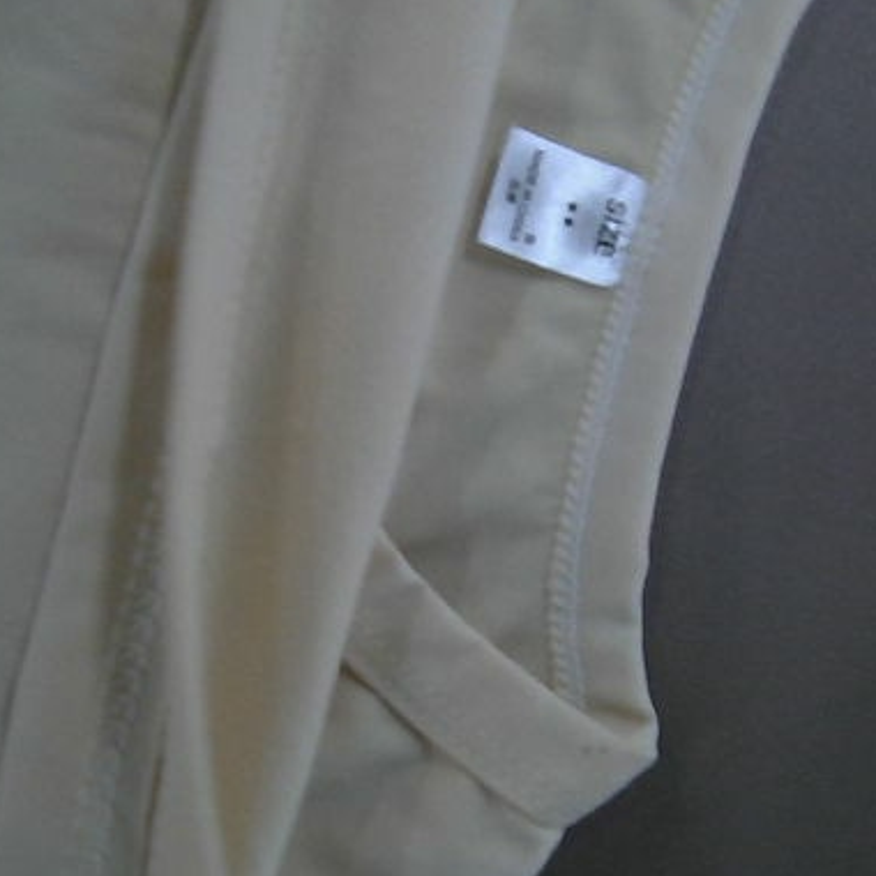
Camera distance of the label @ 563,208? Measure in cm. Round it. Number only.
18
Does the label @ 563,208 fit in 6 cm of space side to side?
yes
